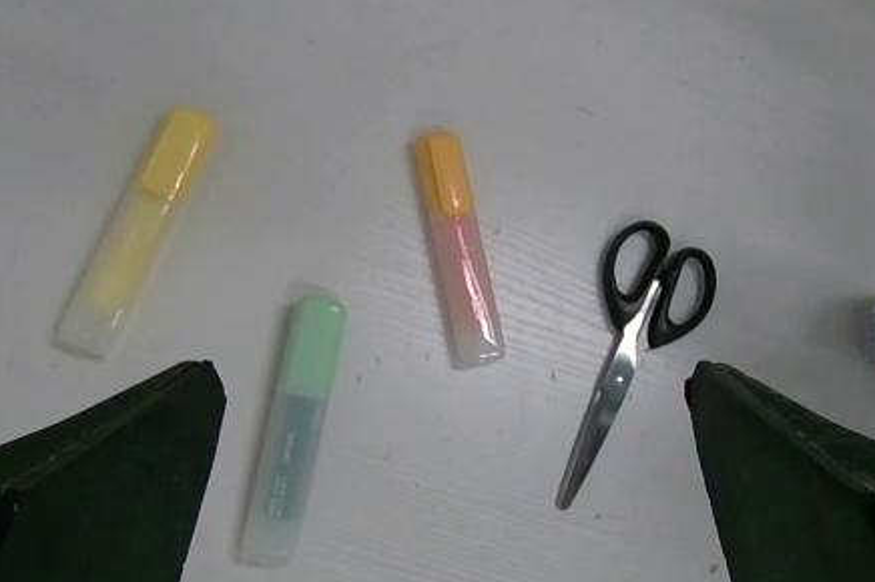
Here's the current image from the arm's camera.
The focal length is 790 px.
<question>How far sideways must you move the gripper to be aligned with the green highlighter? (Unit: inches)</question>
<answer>3.1 in left</answer>
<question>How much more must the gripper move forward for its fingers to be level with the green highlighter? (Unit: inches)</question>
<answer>3.3 in</answer>
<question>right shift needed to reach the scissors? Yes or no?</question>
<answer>yes</answer>
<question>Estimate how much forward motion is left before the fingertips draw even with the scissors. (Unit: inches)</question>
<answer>6.7 in</answer>
